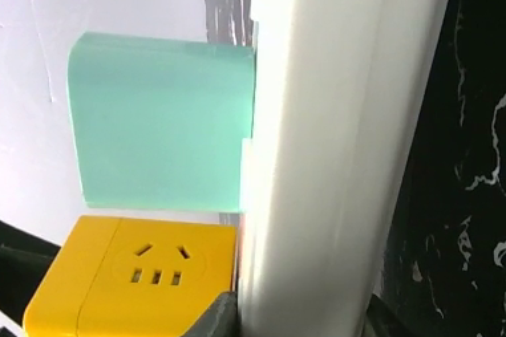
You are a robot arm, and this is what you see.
Measured from the fingertips, the yellow cube adapter at (129, 283) is 2.2 in away.
From the fingertips, the distance to the teal plug at (161, 106) comes to 2.6 in.
